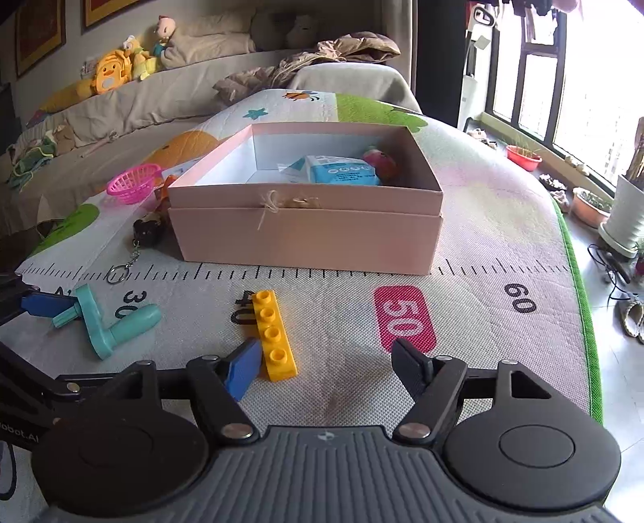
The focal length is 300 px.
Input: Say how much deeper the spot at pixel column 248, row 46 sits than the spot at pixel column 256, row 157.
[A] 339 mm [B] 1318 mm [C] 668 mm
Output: [C] 668 mm
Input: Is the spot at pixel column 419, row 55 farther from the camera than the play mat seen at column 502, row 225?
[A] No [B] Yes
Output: [B] Yes
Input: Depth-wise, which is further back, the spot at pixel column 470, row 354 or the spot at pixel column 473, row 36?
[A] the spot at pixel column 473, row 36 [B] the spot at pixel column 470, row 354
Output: [A] the spot at pixel column 473, row 36
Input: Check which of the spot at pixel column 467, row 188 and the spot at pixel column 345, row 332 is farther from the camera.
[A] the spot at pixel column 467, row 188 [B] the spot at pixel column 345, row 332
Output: [A] the spot at pixel column 467, row 188
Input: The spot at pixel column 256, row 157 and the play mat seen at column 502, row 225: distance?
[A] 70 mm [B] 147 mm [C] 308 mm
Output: [C] 308 mm
